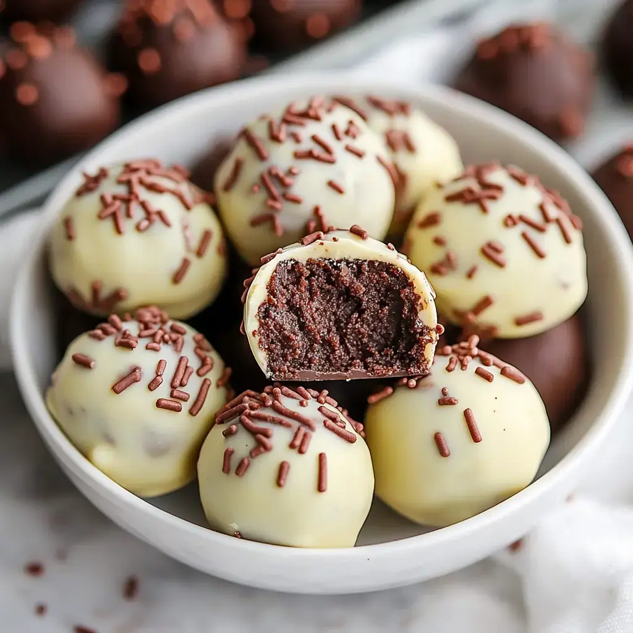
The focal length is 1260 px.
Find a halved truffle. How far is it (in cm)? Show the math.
Location: (340, 311)
Edges: (245, 305), (436, 316)
Size in pixels = √((436 - 245)² + (316 - 305)²) = 191 px
Real size ≈ 3.2 cm
Distance = focal length × real size / size in pixels = 1260 × 3.2 / 191 = 21.1 cm
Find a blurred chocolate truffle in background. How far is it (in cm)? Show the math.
Location: (533, 78)
Edges: (475, 53), (590, 101)
Size in pixels = √((590 - 475)² + (101 - 53)²) = 125 px
Real size ≈ 3.1 cm
Distance = focal length × real size / size in pixels = 1260 × 3.1 / 125 = 31.2 cm
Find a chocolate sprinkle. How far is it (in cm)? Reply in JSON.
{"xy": [201, 397], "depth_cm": 22.0}
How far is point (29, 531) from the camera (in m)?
0.253
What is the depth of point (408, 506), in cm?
21.8
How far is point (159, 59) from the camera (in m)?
0.321
